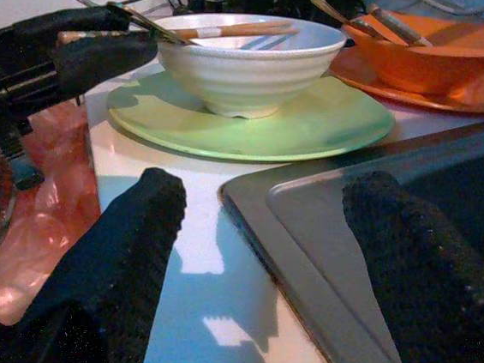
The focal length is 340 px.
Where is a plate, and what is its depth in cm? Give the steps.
Location: (333, 119)
Edges: (109, 112), (393, 122)
Span in the image = √((393 - 109)² + (122 - 112)²) = 284 px
Physical span ≈ 21.6 cm
Depth = focal length · physical span / span in the image = 340 · 21.6 / 284 = 25.9 cm
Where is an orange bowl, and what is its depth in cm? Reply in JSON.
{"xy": [474, 61], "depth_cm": 29.0}
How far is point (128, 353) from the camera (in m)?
0.066
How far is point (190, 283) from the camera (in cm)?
14.7
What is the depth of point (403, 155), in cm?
24.7
